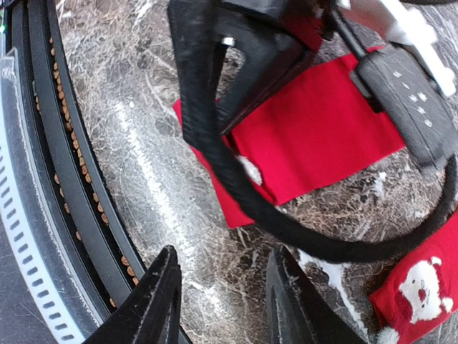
left/right shift for the Santa sock at (417,297)	Right by 6.0 inches
measured depth of the Santa sock at (417,297)	5.2 inches
